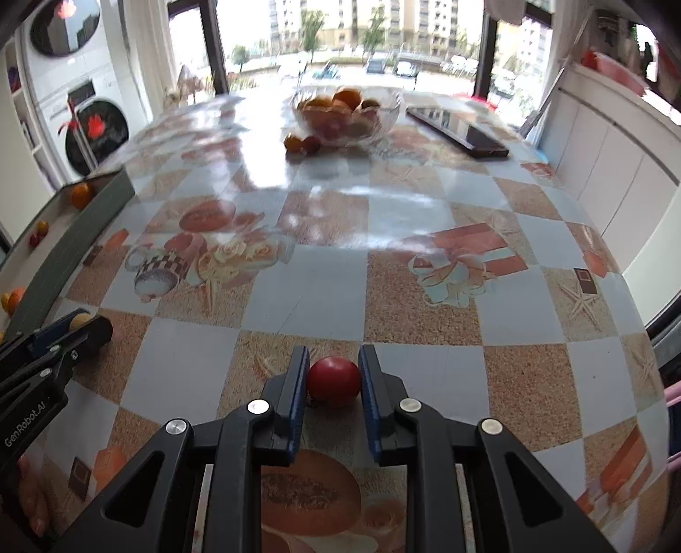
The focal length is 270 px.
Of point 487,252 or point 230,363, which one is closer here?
point 230,363

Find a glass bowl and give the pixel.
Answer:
(383, 117)

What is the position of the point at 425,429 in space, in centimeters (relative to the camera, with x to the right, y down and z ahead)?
(2.4, 4.2, 6.4)

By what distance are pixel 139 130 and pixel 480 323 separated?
6.634 ft

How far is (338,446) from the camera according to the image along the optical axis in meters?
0.10

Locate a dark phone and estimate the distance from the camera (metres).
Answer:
(459, 133), 0.293 metres

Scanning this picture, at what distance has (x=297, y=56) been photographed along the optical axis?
93.90 inches

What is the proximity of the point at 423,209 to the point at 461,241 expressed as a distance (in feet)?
0.13

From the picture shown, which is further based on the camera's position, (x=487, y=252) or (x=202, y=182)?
(x=202, y=182)

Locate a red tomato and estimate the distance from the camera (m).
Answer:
[333, 381], 0.100 m

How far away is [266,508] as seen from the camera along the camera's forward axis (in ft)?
0.27

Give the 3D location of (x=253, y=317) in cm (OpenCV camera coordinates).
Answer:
(-4.7, 2.2, 14.3)

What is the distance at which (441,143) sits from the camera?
288 millimetres

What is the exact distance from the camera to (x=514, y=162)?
0.880 ft

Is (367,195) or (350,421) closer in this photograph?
(350,421)

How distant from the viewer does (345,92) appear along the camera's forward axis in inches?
11.13

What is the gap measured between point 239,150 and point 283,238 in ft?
0.57

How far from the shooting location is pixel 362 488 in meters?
0.09

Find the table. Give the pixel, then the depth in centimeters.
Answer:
[383, 250], 17.2 centimeters

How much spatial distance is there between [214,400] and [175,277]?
0.09 meters

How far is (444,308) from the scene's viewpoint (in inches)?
5.70
